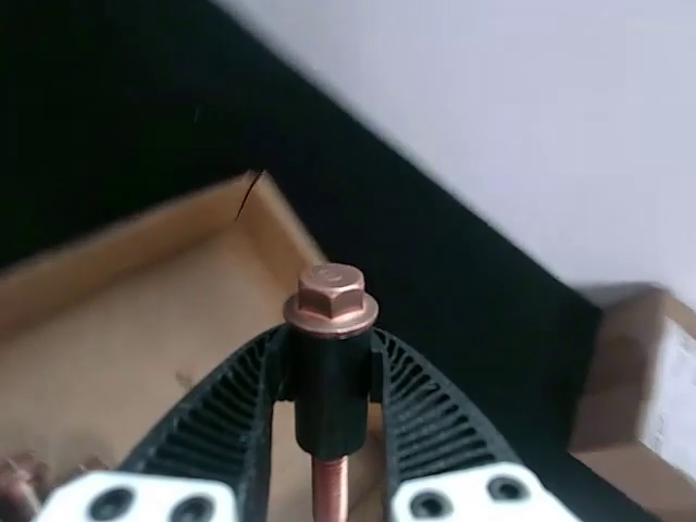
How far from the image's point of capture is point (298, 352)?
0.117 meters

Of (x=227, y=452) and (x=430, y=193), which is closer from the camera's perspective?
(x=227, y=452)

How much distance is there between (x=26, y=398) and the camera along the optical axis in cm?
20.7

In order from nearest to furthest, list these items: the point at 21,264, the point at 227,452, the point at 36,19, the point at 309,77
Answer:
the point at 227,452, the point at 21,264, the point at 36,19, the point at 309,77

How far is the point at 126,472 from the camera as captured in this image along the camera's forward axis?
0.256ft

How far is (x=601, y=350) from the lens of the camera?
333 millimetres

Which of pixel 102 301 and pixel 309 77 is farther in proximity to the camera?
pixel 309 77

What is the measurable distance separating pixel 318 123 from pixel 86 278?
188 mm

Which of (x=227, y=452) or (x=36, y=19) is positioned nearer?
(x=227, y=452)

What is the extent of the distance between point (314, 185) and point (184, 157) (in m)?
0.081

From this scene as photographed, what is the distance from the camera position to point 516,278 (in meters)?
0.351

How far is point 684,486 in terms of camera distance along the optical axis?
27.0 cm

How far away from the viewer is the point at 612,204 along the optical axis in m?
0.304

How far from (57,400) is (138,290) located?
2.31 inches

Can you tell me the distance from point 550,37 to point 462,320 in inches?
6.65

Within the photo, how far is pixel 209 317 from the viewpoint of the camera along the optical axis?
25.2 cm

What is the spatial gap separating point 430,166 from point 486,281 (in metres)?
0.091

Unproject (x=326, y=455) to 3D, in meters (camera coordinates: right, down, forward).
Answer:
(-0.004, 0.050, 0.124)

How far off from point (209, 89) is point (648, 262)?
0.996 feet

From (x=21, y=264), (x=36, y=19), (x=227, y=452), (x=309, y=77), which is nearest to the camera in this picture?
(x=227, y=452)

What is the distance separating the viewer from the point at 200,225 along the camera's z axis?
0.249m

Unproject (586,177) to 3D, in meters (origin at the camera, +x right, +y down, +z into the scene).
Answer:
(0.148, -0.046, 0.301)

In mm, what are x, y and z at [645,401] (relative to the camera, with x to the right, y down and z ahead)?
(168, 83, 275)
